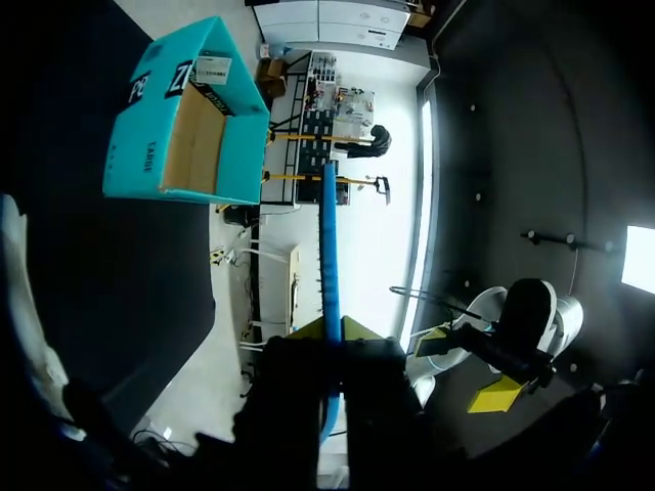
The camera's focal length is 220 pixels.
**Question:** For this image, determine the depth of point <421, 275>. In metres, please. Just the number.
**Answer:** 2.91

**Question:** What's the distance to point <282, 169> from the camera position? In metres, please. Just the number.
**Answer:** 2.94

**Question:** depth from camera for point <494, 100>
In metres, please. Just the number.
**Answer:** 2.01

